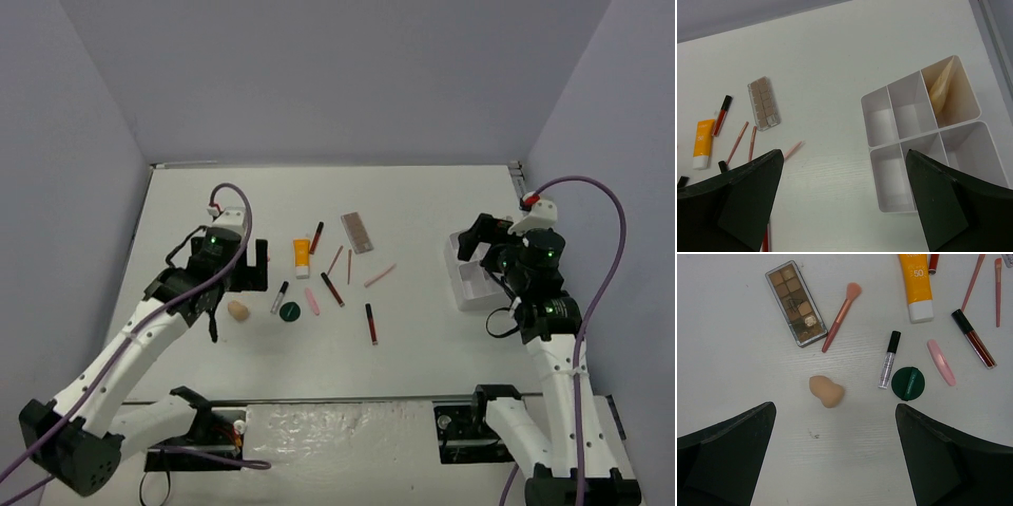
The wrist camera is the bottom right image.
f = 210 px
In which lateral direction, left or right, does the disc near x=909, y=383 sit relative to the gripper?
right
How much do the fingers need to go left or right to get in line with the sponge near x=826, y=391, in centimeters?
1.8 to the left
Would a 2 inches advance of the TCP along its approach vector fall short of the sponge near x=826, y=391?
Yes.
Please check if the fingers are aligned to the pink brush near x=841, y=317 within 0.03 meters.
No.
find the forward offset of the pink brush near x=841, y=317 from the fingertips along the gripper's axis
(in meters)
0.197
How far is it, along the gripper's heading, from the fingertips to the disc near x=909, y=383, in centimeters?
11.5
